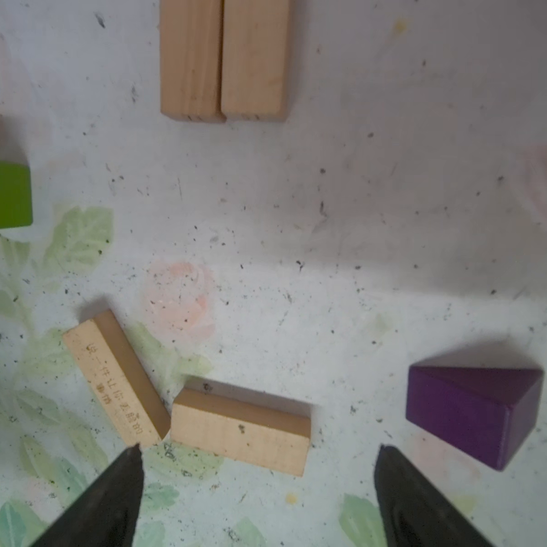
So how long's the tan block near (x=96, y=340)? -> ~75 mm
the depth at the tan block near (x=96, y=340)? -> ~164 mm
